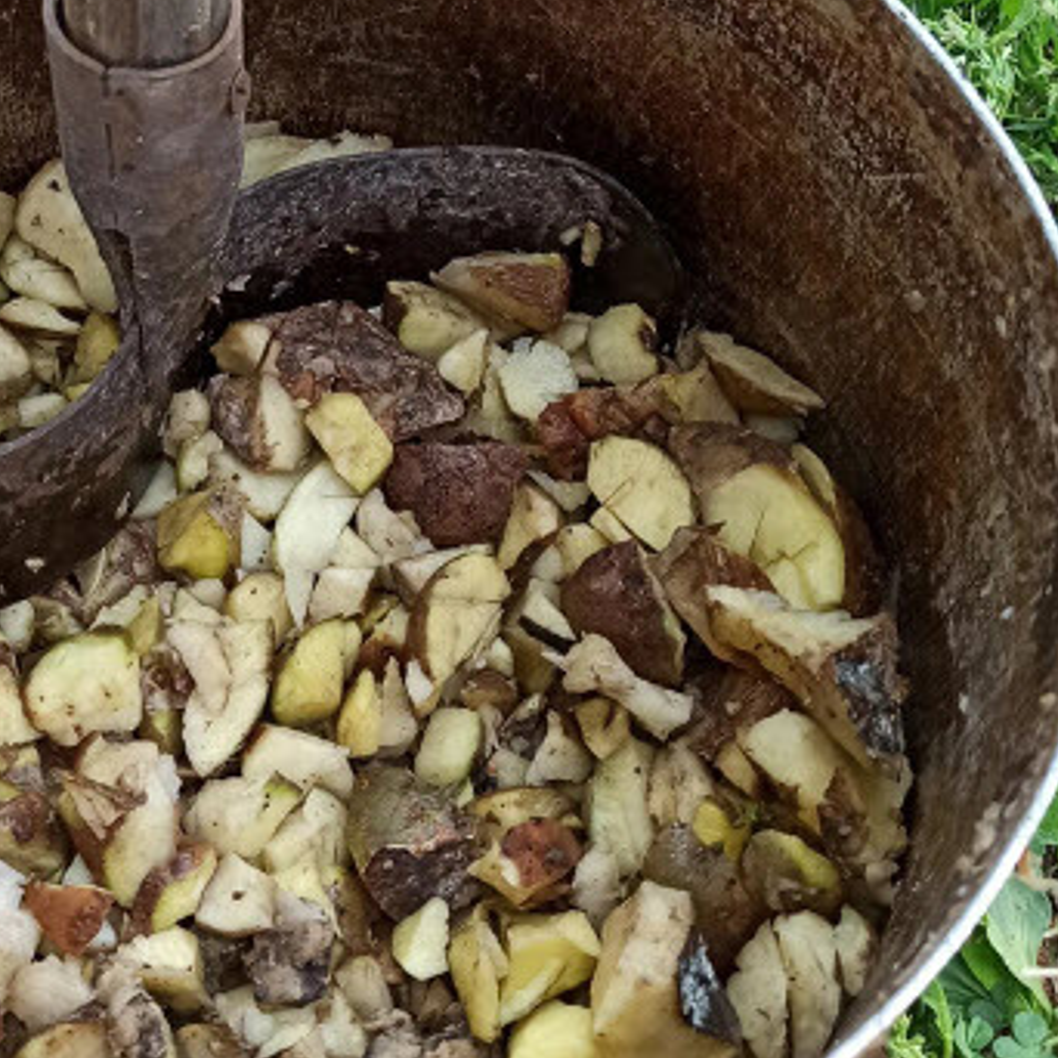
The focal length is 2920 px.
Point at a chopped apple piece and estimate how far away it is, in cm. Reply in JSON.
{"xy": [824, 666], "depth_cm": 70.5}
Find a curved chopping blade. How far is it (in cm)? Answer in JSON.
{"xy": [119, 416], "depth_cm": 74.5}
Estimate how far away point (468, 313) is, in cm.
80.0
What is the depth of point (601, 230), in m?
0.797
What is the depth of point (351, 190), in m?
0.787
